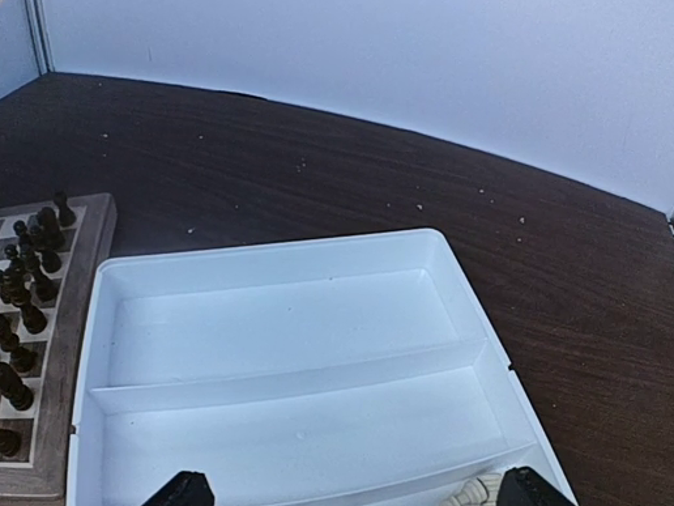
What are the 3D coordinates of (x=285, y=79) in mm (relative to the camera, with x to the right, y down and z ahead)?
(-77, -255, 616)

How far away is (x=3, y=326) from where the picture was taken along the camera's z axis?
0.756ft

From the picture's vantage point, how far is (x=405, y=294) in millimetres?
351

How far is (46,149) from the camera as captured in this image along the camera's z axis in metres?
0.496

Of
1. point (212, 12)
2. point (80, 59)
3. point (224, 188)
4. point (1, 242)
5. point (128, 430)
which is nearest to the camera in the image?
point (128, 430)

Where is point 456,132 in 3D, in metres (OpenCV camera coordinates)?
(0.163, -0.165, 0.576)

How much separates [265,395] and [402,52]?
45.7cm

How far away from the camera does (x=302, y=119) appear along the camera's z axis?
0.575 meters

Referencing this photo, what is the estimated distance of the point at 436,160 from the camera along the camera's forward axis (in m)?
0.521

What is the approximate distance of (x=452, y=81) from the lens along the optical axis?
534 mm

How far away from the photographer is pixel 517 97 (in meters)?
0.513

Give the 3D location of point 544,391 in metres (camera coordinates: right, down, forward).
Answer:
(0.153, 0.102, 0.293)

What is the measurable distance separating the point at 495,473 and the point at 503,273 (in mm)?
195

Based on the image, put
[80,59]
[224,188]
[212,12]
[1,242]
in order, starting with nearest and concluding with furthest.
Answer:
[1,242], [224,188], [212,12], [80,59]

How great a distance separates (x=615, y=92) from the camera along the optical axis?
1.494 ft

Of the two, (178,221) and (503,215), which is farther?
(503,215)

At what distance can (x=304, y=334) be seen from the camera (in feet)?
1.036

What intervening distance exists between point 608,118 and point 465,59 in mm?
201

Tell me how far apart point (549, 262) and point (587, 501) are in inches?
9.28

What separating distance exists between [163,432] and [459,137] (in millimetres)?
509

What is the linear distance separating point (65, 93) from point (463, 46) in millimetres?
640

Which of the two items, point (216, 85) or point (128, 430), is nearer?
point (128, 430)

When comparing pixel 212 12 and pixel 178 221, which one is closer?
pixel 178 221
